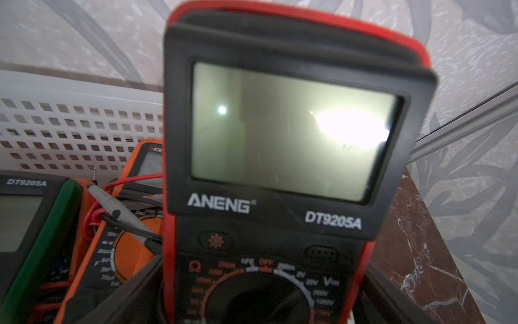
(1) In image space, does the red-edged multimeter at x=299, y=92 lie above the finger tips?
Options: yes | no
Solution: yes
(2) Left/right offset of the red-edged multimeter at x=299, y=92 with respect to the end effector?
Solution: 0.012 metres right
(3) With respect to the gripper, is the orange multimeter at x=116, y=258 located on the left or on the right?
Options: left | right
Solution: left
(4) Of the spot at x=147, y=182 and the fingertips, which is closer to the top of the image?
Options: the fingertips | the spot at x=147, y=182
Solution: the spot at x=147, y=182
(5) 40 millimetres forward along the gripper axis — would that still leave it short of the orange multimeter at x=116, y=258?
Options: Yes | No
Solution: No
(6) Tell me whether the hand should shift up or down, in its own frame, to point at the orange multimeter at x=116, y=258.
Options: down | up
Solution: down
